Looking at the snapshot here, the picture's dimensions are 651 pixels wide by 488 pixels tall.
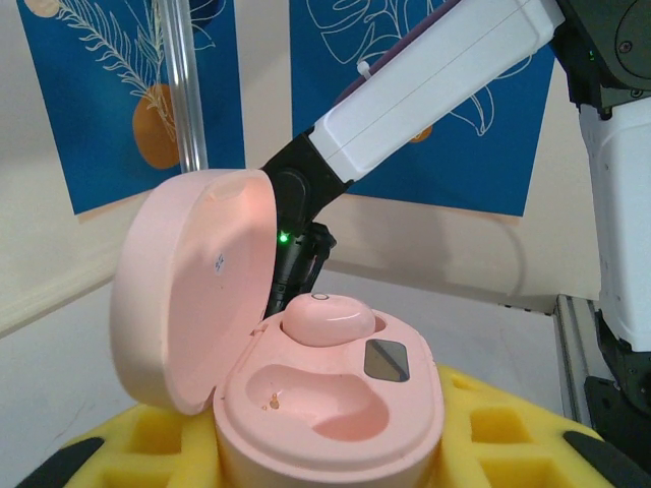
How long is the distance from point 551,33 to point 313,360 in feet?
0.89

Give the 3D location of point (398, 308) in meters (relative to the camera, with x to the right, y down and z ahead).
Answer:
(0.113, 0.102, 0.625)

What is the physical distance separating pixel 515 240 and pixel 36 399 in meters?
0.70

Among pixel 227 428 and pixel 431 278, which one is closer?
pixel 227 428

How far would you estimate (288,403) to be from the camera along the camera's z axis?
0.248 ft

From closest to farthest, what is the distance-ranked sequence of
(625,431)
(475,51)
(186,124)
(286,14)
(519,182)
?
(475,51) < (625,431) < (519,182) < (286,14) < (186,124)

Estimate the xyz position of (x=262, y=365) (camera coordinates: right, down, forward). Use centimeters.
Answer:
(-1.3, 2.5, 8.1)

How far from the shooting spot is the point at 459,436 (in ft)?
0.22

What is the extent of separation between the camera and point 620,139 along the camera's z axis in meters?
0.26

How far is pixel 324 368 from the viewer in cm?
8.0

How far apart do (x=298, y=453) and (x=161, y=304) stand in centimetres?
3.1

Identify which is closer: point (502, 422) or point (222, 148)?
point (502, 422)

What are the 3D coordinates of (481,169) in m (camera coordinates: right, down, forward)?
(0.251, -0.120, 0.643)

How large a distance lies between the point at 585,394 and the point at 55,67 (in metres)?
0.83

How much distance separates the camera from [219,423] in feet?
0.22

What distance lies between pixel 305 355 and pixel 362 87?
251 mm

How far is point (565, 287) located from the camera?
65.6cm

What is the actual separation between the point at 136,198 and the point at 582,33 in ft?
2.41

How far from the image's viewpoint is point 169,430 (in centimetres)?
7.4

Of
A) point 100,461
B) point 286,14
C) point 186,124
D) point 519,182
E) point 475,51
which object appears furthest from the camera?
point 186,124

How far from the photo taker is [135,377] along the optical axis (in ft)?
0.21

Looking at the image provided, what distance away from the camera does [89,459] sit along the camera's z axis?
62mm
